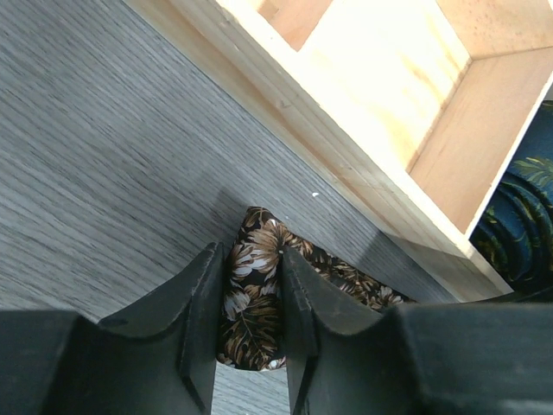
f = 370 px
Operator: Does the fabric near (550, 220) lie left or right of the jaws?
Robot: right
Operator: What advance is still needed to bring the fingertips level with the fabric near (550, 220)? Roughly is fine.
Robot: about 0.02 metres
